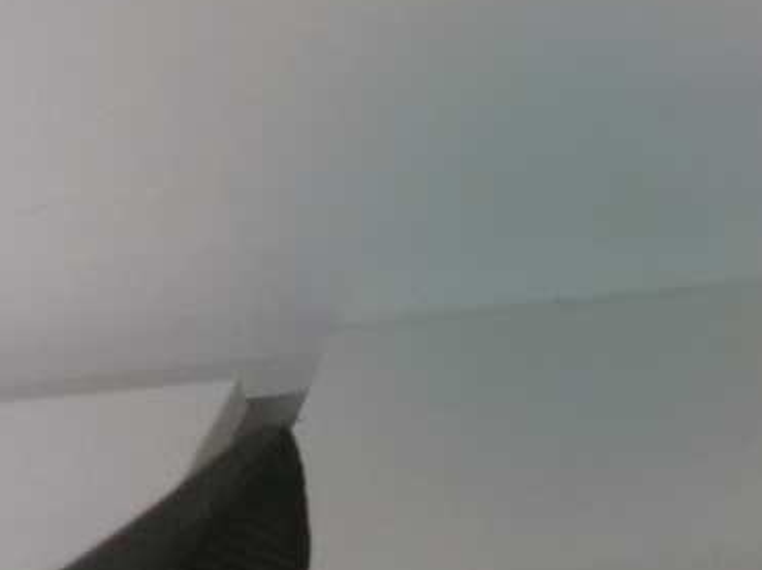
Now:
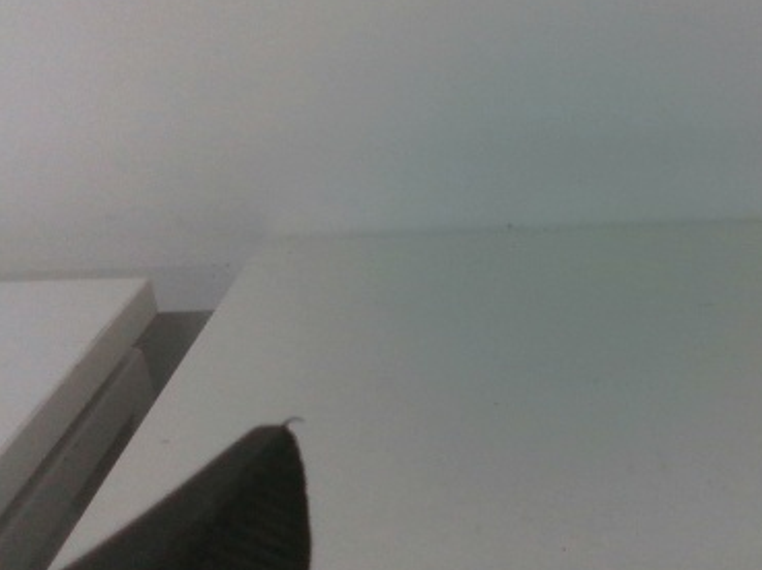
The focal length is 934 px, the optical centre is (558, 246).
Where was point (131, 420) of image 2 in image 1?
hidden
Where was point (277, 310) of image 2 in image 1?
[359, 403]
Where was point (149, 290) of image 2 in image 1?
[240, 390]
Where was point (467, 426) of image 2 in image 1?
[540, 516]
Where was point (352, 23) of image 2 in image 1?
[403, 131]
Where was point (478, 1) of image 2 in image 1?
[516, 101]
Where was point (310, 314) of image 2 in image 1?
[389, 406]
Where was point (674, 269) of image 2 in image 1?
[719, 334]
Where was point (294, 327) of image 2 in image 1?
[375, 420]
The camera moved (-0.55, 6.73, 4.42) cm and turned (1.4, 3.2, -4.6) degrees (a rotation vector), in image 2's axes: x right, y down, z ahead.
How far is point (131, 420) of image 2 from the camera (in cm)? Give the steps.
Match in image 1: hidden, so can't triangulate
Depth: about 55.3 cm
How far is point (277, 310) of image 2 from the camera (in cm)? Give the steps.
Match in image 1: (359, 403)
Lens distortion: small
Without the rotation = (359, 403) rotated by (-1.4, -3.2, 4.6) degrees = (290, 410)
Parallax in y = 410 - 310 = 100 px
Pixels from centre = 410 - 246 = 164 px
Depth = (focal length * move down - pixels from centre * move ahead) / parallax = (934 * 6.73 - 164 * 4.42) / 100 = (6285.82 - 724.88) / 100 = 5560.94 / 100 = 55.6 cm
